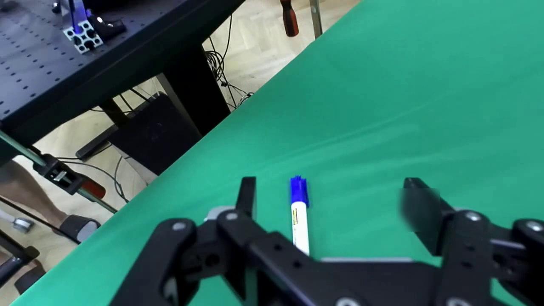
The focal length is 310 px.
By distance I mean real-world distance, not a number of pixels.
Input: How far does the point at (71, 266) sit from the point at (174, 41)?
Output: 31.2cm
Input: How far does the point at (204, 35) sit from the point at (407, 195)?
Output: 43.9cm
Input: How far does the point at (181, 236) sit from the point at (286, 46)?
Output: 203.2cm
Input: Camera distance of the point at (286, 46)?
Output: Somewhere near 200.1cm.
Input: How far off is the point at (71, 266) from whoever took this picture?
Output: About 37.3cm.
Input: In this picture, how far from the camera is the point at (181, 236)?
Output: 10.5cm.
